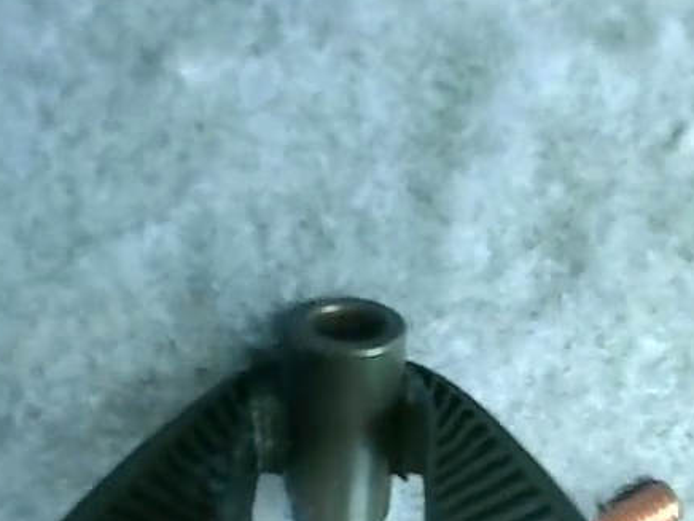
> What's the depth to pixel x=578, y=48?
approximately 107 mm
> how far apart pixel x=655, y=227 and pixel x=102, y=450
approximately 98 mm
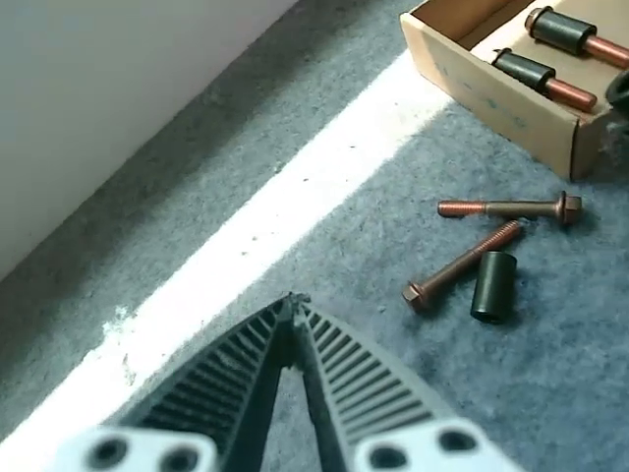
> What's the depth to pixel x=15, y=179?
approximately 417 mm
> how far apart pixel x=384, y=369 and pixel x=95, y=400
approximately 301 mm
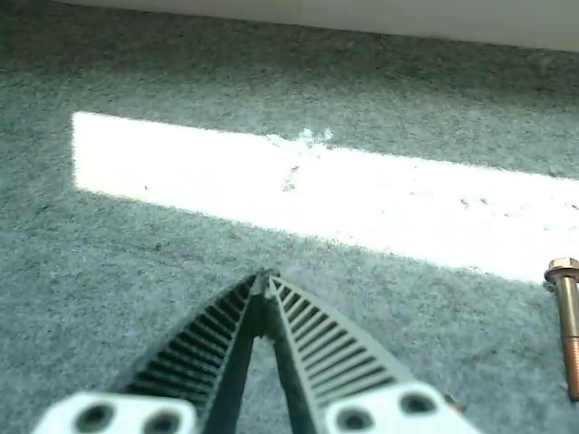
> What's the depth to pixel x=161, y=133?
approximately 322 mm
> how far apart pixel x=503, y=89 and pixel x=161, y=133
approximately 291 mm
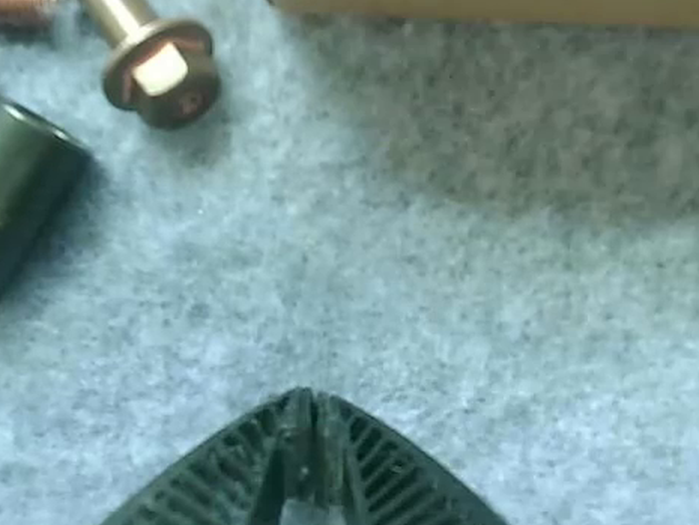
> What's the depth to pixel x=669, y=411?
approximately 115 mm
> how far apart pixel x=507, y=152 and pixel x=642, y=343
approximately 40 mm
